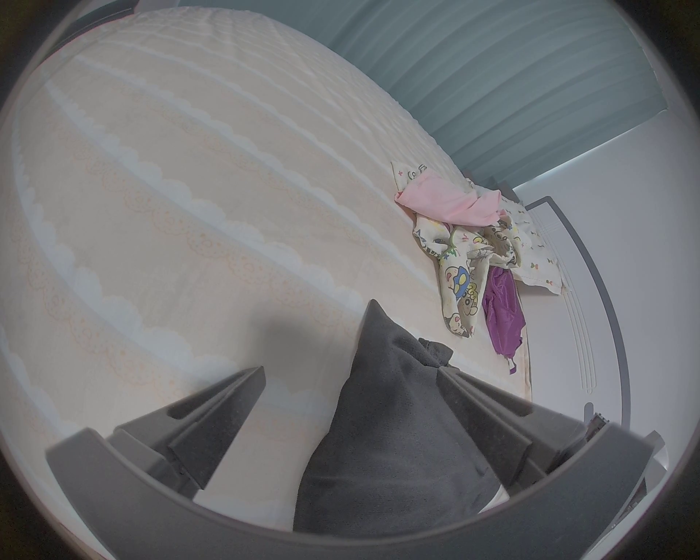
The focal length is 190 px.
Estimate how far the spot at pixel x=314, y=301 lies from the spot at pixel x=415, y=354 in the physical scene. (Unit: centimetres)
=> 8.3 cm
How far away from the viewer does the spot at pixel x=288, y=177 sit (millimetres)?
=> 146 mm
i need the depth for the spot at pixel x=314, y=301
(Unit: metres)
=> 0.127 m
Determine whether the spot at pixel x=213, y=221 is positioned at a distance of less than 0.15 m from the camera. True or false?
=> true
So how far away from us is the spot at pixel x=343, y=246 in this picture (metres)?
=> 0.160 m
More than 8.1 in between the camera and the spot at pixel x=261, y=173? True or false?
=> false
